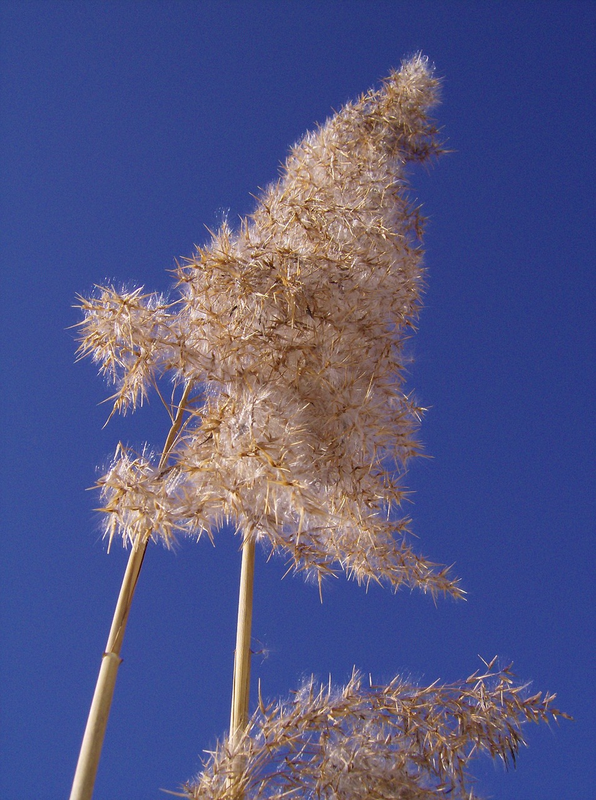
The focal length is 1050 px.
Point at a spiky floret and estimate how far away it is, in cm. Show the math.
Location: (293, 353)
Edge pixels: (245, 533), (408, 60)
Apparent span = √((408 - 245)² + (533 - 60)²) = 500 px
Actual span ≈ 22.6 cm
Depth = focal length × actual span / apparent span = 1050 × 22.6 / 500 = 47.5 cm
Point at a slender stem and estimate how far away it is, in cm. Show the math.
Location: (242, 654)
Edge pixels: (237, 799), (248, 539)
Apparent span = √((248 - 237)² + (799 - 539)²) = 260 px
Actual span ≈ 11.2 cm
Depth = focal length × actual span / apparent span = 1050 × 11.2 / 260 = 45.2 cm
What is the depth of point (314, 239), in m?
0.492
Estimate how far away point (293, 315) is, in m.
0.461
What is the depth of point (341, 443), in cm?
46.6
